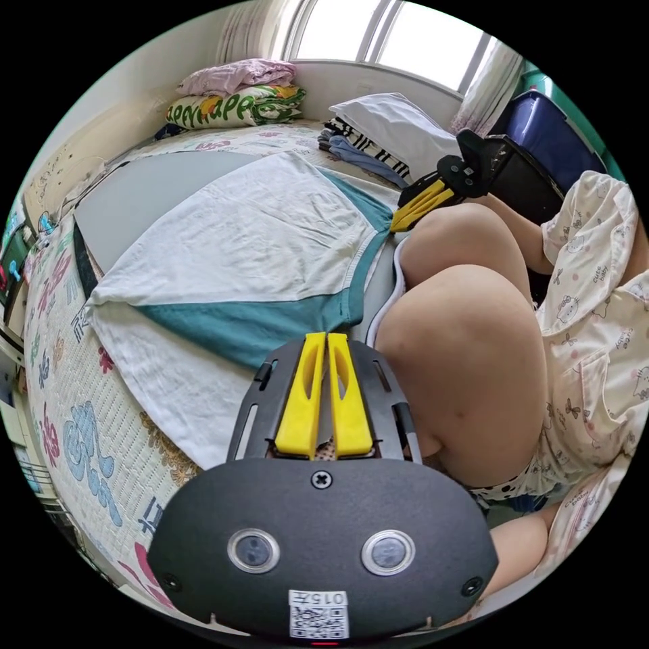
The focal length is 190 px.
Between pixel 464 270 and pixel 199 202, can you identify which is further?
pixel 199 202

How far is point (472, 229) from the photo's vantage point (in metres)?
0.213

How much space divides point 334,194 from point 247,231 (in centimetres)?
27.8

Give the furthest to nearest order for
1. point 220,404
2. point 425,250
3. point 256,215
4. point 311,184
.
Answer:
point 311,184, point 256,215, point 425,250, point 220,404

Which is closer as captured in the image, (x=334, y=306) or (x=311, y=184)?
(x=334, y=306)

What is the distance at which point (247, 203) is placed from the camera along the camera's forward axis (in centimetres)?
36.3

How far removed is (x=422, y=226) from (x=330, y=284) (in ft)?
0.682

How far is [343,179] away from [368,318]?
1.657 ft

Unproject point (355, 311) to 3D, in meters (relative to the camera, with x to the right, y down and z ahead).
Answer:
(0.047, -0.034, 0.310)

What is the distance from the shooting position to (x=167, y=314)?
0.244m

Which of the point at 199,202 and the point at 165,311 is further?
the point at 199,202

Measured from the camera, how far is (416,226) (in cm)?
31.5

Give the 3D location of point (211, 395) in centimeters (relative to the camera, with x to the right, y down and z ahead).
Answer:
(-16.3, 9.1, 23.3)

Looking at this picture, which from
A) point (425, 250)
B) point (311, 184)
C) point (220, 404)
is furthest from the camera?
point (311, 184)

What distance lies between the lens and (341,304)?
312mm

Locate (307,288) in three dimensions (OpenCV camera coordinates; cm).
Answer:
(-3.1, -7.3, 31.3)

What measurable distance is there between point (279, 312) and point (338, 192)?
418mm

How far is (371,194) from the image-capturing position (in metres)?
0.498

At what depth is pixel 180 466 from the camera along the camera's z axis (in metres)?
0.188

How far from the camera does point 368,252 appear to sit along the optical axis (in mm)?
372

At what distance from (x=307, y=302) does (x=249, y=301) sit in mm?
94

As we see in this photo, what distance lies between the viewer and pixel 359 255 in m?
0.363

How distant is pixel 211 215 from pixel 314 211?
0.774 ft
